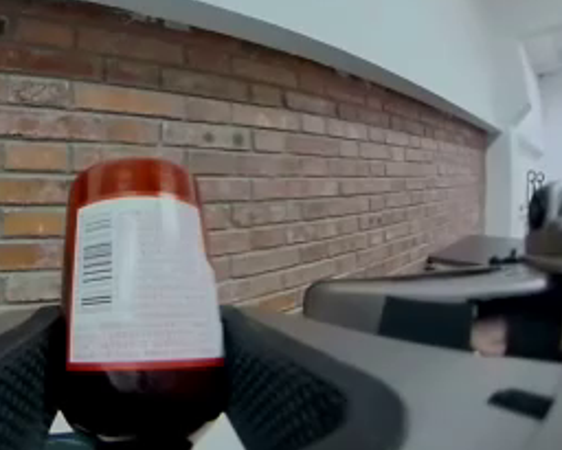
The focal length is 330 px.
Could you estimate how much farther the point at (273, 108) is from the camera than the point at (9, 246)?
around 410mm
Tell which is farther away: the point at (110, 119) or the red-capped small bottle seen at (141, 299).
the point at (110, 119)
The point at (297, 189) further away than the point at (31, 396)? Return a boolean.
true
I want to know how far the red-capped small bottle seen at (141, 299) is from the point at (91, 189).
around 39mm
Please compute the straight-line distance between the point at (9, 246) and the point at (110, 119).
around 298mm
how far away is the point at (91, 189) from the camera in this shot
around 94mm
